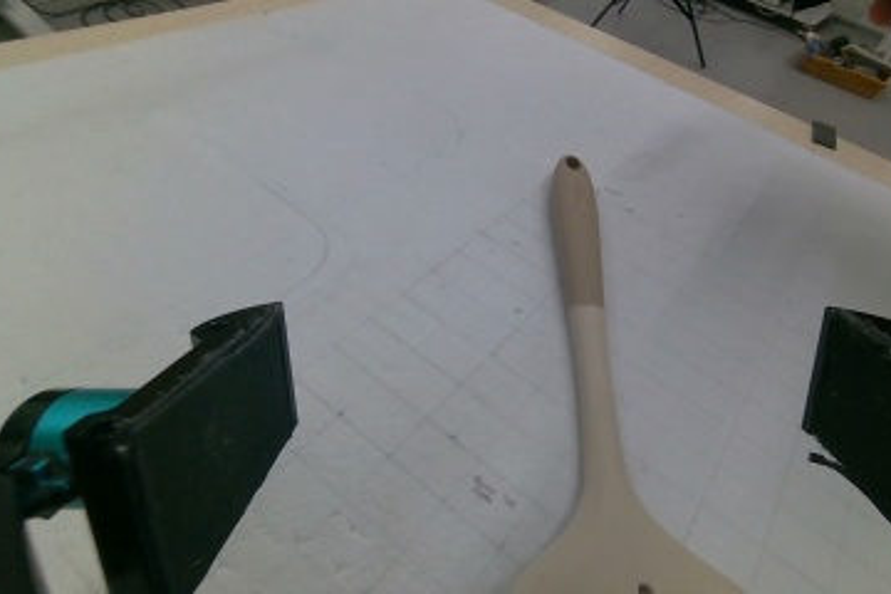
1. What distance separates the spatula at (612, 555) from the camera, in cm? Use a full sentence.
From where the picture was taken, the spatula at (612, 555) is about 17.5 cm away.
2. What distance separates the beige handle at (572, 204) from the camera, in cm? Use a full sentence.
From where the picture was taken, the beige handle at (572, 204) is about 27.8 cm away.
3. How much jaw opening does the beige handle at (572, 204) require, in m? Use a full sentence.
The real-world width of the beige handle at (572, 204) is close to 0.021 m.
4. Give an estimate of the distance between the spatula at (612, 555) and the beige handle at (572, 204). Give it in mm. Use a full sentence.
Taking depth into account, the spatula at (612, 555) and the beige handle at (572, 204) are 168 mm apart.
